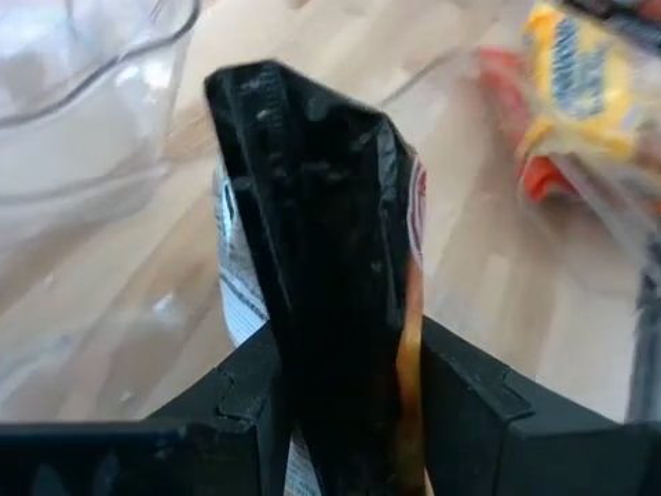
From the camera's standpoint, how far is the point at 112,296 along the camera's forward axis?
194 millimetres

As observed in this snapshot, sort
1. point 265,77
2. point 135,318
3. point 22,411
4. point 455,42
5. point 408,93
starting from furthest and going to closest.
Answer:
point 455,42 → point 408,93 → point 135,318 → point 22,411 → point 265,77

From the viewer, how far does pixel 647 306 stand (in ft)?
1.05

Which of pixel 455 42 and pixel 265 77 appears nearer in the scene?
pixel 265 77

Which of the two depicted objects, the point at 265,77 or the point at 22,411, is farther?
the point at 22,411

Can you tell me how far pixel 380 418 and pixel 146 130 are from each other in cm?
21.1

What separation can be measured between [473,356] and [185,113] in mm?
221

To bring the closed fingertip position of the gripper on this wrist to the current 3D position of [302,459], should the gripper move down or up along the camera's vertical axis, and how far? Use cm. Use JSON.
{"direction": "down", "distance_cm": 2.1}

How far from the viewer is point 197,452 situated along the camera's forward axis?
0.123 ft

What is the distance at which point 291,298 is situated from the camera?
76 mm

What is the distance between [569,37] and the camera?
304mm

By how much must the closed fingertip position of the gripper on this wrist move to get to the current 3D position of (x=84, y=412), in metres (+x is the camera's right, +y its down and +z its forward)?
(-0.102, 0.045, 0.060)

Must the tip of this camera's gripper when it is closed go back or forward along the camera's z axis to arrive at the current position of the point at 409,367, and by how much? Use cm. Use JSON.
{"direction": "back", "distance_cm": 2.8}

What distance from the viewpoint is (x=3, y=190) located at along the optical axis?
19.5 cm

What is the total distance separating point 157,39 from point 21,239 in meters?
0.15

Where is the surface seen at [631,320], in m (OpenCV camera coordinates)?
(0.201, 0.049, 0.306)

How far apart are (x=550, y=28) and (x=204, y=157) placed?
0.25 metres

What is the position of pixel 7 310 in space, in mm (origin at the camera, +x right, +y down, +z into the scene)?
(-133, 26, 176)

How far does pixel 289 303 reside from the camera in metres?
0.08

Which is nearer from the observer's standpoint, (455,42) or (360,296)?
(360,296)

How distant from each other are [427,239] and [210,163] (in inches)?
5.29

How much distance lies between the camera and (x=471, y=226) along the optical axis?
0.953ft

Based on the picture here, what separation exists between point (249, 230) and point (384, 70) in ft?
0.94

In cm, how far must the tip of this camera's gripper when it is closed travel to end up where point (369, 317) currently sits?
3.3

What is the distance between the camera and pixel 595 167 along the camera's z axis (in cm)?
28.7

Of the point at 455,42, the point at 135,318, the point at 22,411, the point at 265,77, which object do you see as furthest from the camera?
the point at 455,42

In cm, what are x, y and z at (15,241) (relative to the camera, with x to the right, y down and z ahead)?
(-13.8, -0.3, 18.7)
